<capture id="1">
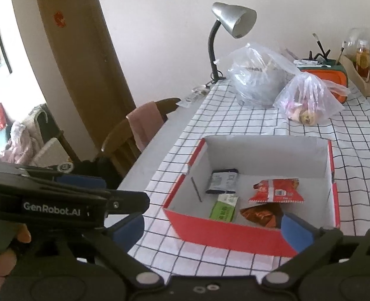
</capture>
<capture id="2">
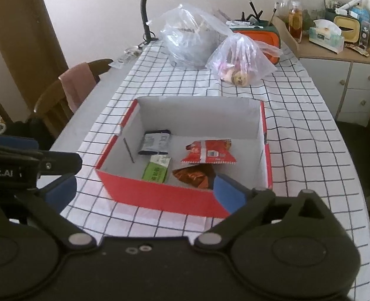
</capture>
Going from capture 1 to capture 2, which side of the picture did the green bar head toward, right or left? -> left
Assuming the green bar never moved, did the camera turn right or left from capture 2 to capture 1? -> left
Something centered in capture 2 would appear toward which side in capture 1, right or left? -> right
